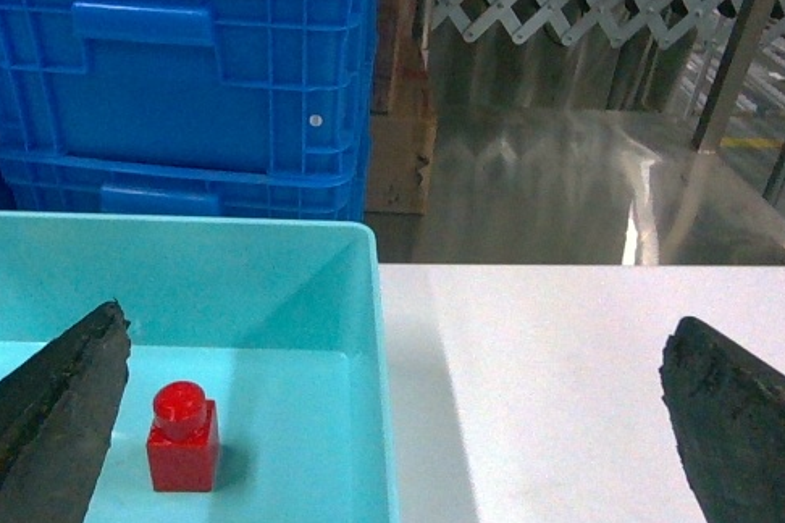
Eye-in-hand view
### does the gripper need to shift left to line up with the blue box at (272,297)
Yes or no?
yes

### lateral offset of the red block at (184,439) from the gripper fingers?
left: 89mm

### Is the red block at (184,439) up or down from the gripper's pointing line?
down

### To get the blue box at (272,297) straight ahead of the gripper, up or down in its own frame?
down

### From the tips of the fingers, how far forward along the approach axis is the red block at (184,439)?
142mm

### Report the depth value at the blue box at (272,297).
417mm

